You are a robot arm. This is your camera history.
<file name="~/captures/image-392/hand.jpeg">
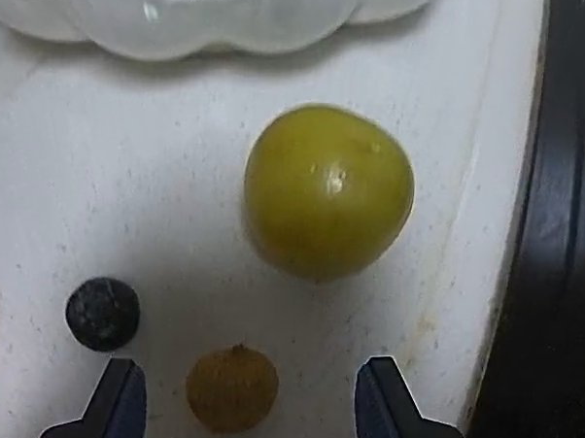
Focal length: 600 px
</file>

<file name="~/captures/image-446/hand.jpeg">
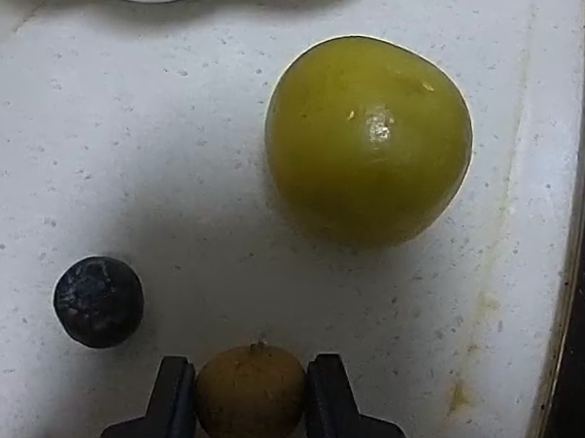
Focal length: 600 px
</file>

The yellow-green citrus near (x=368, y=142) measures 4.5 cm across.
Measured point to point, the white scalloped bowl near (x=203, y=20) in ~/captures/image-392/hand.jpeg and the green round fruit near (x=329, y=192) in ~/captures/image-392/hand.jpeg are 7.6 cm apart.
